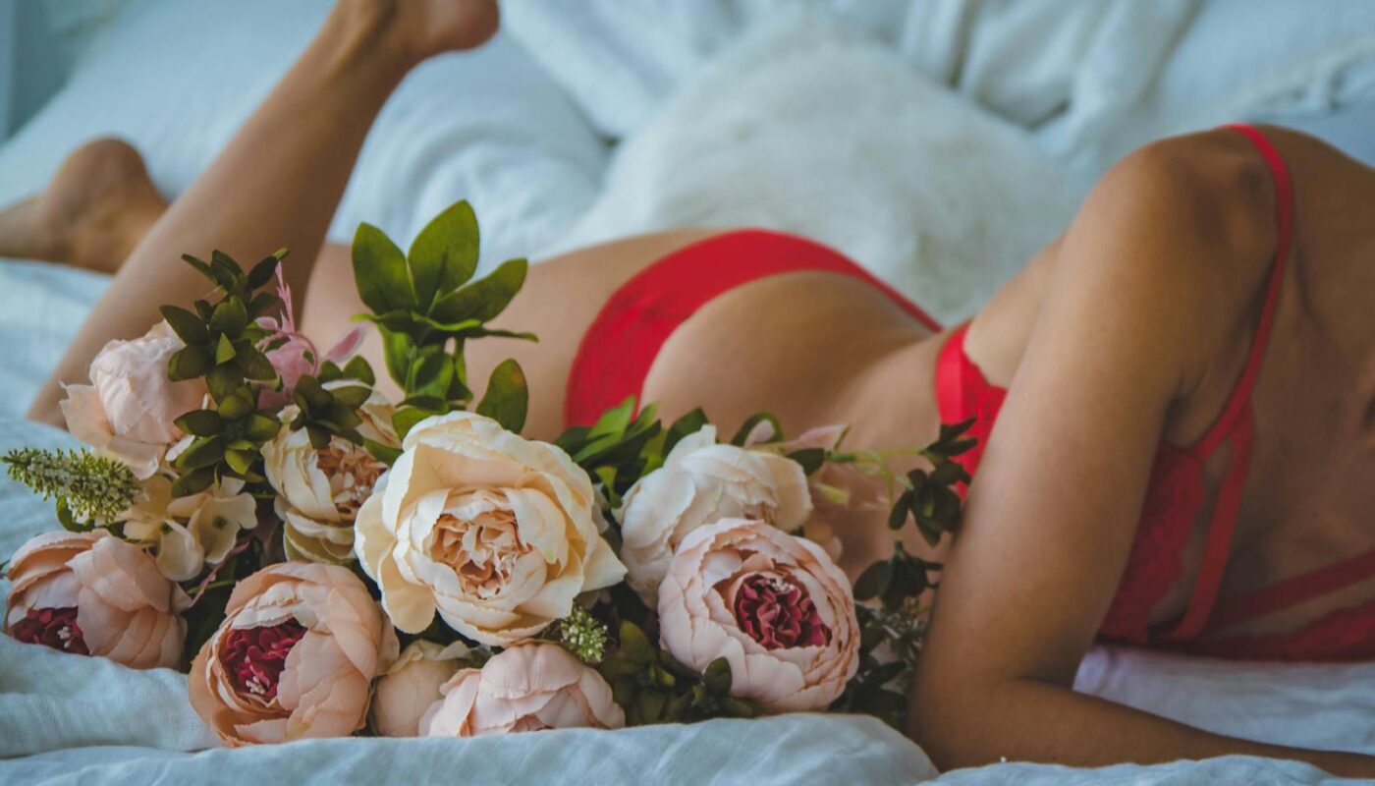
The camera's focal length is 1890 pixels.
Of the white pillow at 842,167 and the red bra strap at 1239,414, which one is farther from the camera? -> The white pillow is farther.
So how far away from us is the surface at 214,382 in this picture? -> Around 84.4 centimeters.
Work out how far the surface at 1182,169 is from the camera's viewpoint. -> It's about 106.4 centimeters away.
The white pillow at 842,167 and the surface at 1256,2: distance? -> I'd say 41.4 centimeters.
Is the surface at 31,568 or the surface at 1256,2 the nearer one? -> The surface at 31,568.
